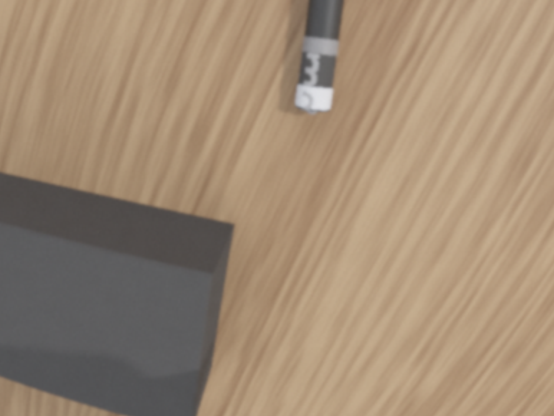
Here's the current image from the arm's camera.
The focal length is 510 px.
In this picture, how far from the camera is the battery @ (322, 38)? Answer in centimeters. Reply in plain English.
The scene depth at the battery @ (322, 38) is 13.9 centimetres.
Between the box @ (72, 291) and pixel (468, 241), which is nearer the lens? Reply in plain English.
In the depth comparison of pixel (468, 241) and the box @ (72, 291), the closer one is the box @ (72, 291).
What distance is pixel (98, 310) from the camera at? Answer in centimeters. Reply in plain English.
Along the camera's viewing axis, pixel (98, 310) is 14.2 centimetres out.
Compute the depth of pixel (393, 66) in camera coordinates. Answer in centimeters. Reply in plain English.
Seen from the camera, pixel (393, 66) lies at a depth of 15.0 centimetres.
